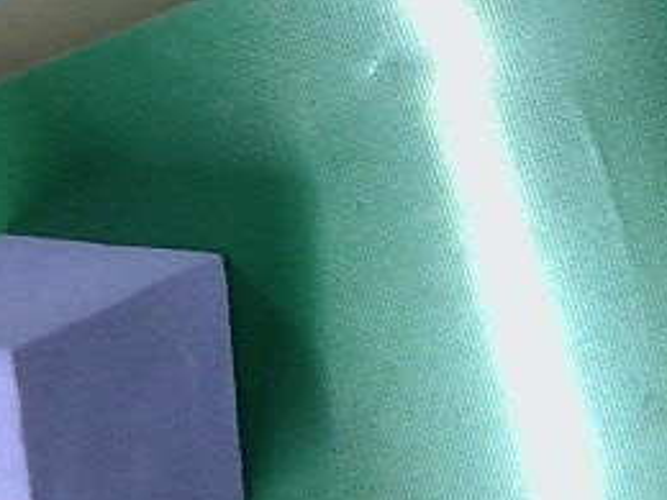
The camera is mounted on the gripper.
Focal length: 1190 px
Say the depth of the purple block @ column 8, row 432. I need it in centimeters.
20.3 centimeters
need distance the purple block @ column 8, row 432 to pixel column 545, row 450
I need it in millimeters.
94 millimeters
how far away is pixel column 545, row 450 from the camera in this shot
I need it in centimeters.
21.8 centimeters
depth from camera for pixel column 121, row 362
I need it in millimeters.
221 millimeters
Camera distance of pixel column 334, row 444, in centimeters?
24.3 centimeters
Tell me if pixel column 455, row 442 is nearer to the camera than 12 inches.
Yes
